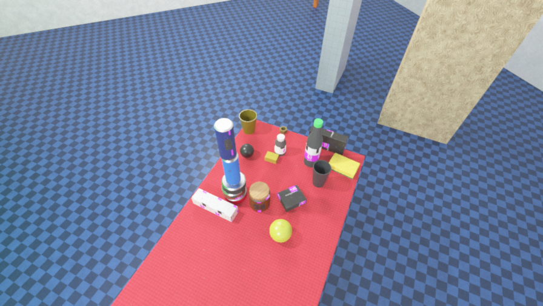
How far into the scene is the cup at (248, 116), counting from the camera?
1264 mm
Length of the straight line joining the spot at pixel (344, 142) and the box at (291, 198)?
321 mm
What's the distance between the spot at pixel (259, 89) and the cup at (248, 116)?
1458 mm
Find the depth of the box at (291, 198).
1031 mm
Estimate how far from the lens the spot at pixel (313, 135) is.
1035 mm
